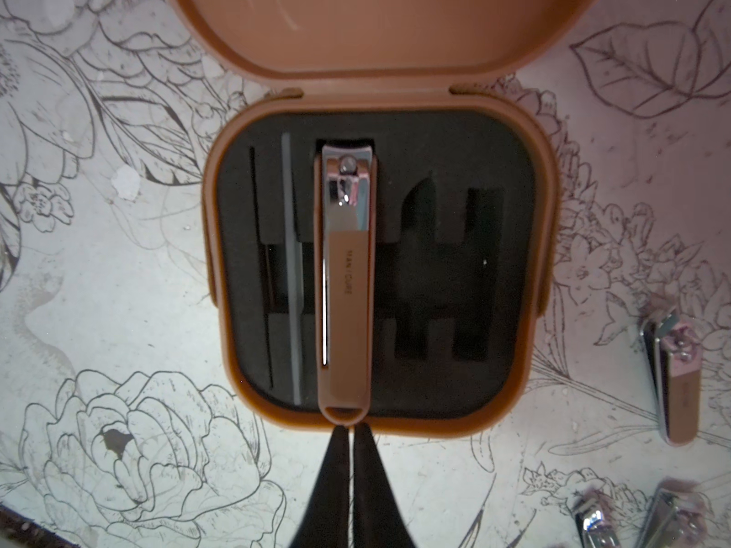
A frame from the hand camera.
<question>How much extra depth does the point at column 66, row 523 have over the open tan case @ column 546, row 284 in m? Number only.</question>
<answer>0.051</answer>
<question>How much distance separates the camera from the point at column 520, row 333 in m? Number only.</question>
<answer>0.108</answer>
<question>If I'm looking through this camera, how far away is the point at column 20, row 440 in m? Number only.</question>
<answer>0.142</answer>
